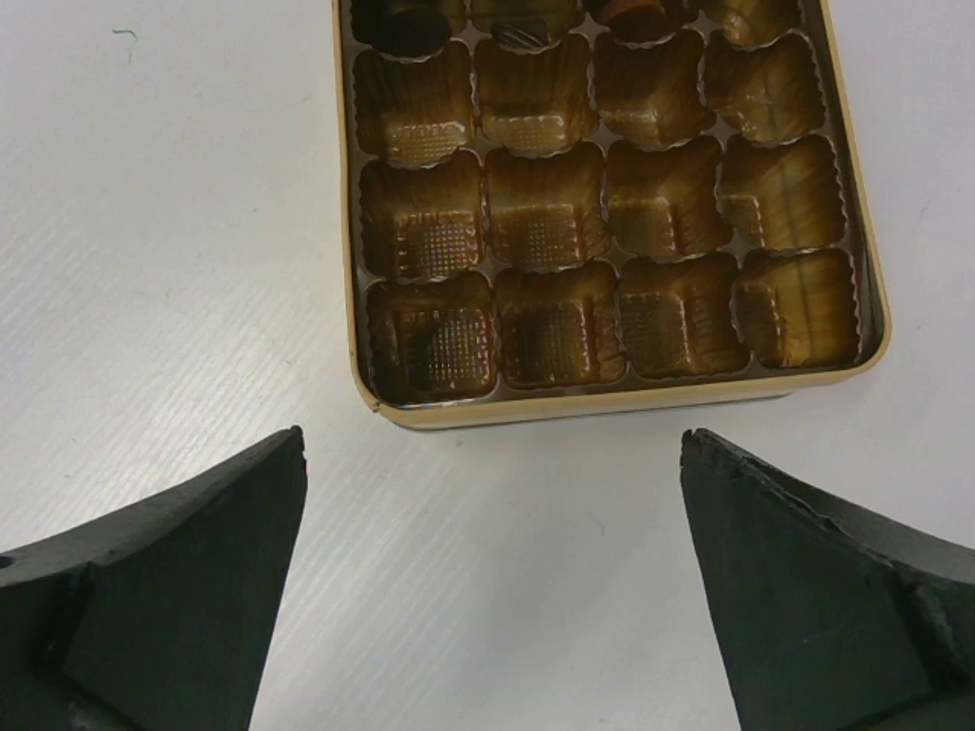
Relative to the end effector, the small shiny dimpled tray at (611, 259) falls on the right.
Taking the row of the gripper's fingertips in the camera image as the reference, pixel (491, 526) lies below it.
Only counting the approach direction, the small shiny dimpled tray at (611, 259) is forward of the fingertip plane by 8.7 centimetres.
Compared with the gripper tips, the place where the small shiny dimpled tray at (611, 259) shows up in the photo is higher.
